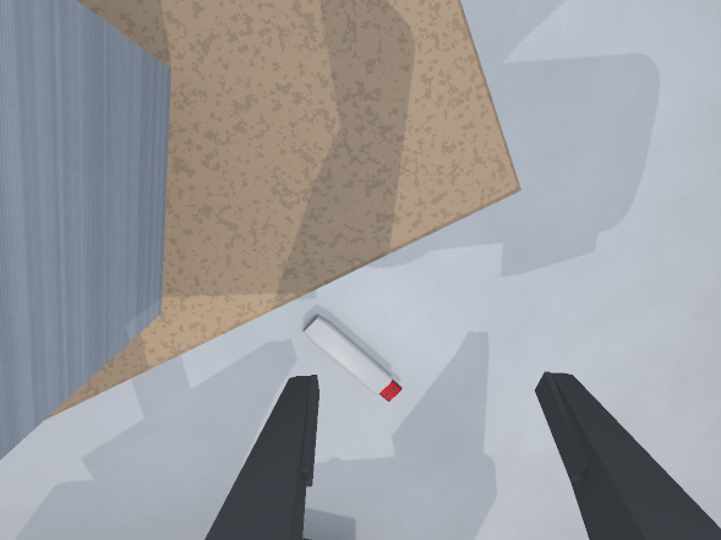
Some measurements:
Between the box seen at <300, 142> and the spot at <171, 372>, the distance is thirteen centimetres.
The camera sees the box seen at <300, 142> at a depth of five centimetres.
The distance between the camera and the spot at <366, 374> comes out to fifteen centimetres.
The depth of the plug seen at <351, 358> is fifteen centimetres.
